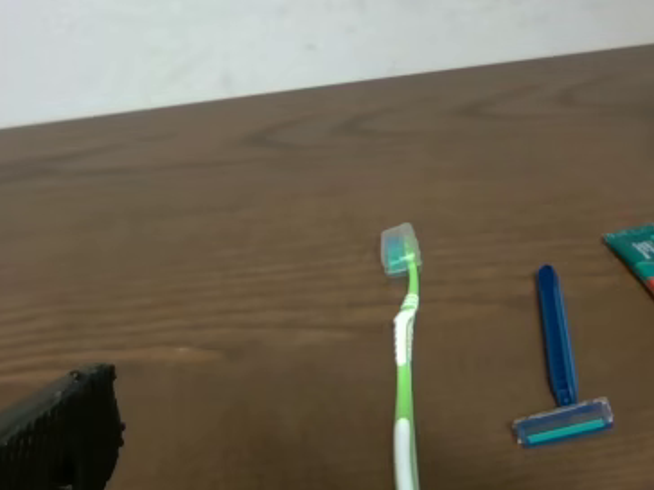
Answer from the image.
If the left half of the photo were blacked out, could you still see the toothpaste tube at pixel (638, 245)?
yes
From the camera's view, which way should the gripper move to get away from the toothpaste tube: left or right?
left
